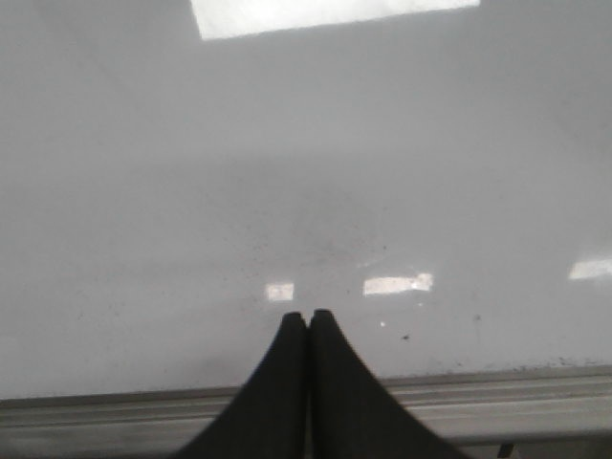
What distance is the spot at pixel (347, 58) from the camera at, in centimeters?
Looks like 16.8 cm.

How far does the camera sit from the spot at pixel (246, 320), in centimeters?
16.0 cm, roughly.

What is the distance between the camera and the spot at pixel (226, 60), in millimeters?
I'd say 169 mm.

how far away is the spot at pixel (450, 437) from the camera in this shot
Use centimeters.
Looks like 13.9 cm.

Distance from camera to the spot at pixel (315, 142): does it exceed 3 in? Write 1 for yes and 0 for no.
1

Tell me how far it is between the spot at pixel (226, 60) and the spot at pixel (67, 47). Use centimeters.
About 5.8 cm.

